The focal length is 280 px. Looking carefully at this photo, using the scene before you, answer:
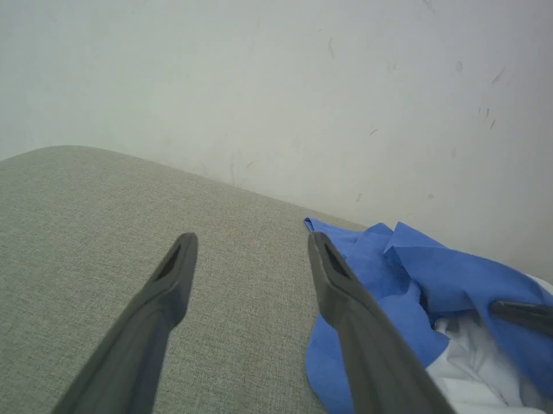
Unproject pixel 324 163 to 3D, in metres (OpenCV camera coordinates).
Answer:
(0.091, -0.084, 0.557)

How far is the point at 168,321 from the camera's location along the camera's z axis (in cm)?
7.7

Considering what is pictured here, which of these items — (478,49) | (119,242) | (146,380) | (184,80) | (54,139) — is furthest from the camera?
(54,139)

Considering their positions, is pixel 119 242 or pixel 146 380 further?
pixel 119 242

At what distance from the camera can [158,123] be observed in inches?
22.15

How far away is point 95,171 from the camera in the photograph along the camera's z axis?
38.0 centimetres

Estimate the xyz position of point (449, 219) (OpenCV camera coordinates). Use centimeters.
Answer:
(34.1, 2.5, 57.7)

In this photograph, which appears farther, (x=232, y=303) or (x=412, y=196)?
(x=412, y=196)

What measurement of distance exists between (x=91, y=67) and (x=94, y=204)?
377 mm

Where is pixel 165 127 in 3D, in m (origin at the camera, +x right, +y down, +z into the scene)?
(-0.226, -0.159, 0.565)

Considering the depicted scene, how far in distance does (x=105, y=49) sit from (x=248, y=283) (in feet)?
1.735

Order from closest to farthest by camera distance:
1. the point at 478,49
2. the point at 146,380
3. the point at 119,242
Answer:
the point at 146,380
the point at 119,242
the point at 478,49

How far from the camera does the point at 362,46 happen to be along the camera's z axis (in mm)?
454

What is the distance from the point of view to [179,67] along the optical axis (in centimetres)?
50.5

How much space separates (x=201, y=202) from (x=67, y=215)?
148mm

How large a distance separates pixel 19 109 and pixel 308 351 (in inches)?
30.47

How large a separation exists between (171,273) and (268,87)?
47.8 centimetres

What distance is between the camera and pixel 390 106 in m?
0.492

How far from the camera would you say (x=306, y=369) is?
0.200 m

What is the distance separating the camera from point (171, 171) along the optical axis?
445 mm

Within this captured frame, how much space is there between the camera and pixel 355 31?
0.446m

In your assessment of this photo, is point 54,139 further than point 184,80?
Yes

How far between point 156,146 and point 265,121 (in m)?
0.240
